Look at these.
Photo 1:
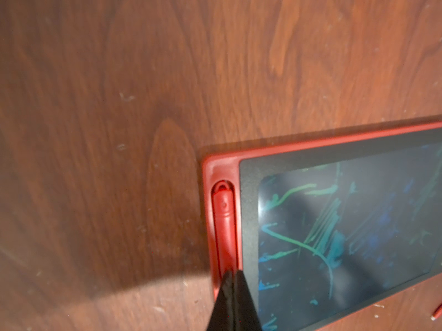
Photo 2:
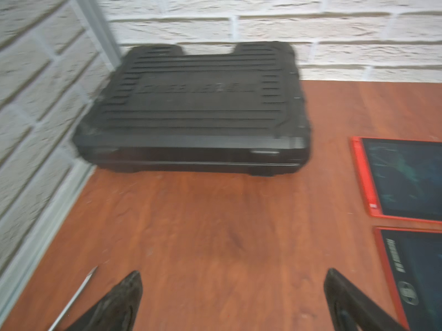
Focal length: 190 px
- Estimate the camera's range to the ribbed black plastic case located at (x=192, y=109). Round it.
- 29 centimeters
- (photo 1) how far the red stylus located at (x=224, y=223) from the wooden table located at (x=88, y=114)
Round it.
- 6 centimeters
